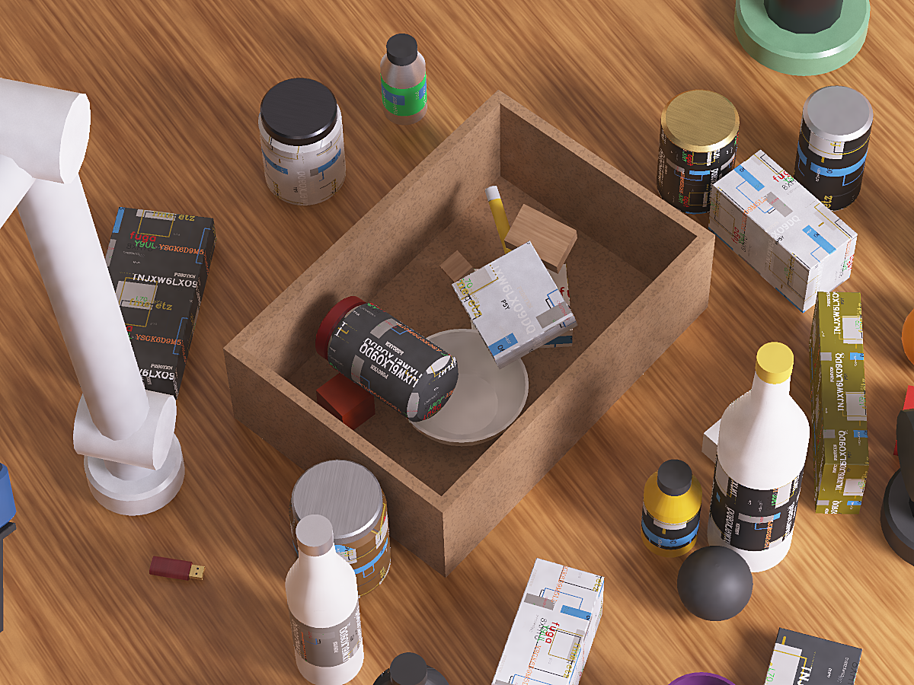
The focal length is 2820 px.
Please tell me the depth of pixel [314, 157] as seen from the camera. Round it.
Looks like 2.7 m.

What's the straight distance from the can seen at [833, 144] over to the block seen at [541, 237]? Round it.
That's roughly 0.3 m.

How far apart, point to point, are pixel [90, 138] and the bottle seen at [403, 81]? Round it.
0.3 m

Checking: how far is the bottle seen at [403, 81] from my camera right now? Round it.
Close to 2.7 m.

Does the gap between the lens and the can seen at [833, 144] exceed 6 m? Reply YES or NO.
NO.

